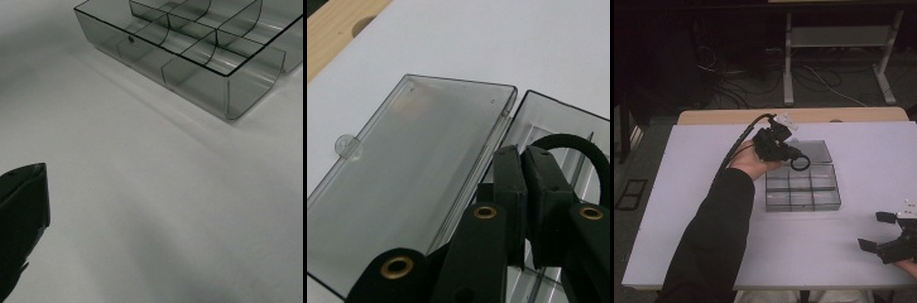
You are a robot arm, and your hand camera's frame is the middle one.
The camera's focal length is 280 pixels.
Question: Estimate depth: the open lid near [399, 176]. Give it in cm. Leave out the unit.
Answer: 23.9

Question: In terms of depth, which comes first from the camera: point [571, 124] or point [443, 48]?
Answer: point [571, 124]

Question: Determine whether point [604, 62] is positioned at a distance of less than 20 cm from the camera. Reply YES or NO.
Answer: NO

Question: How do point [330, 26] and point [571, 215] compare, which is closer to the camera?
Answer: point [571, 215]

Question: So how far away from us is point [560, 37] in this picture? Give it in cm. Leave out the unit.
Answer: 29.5

Question: Give me the depth of point [558, 41]. Give it in cm. Leave out the unit.
Answer: 29.3

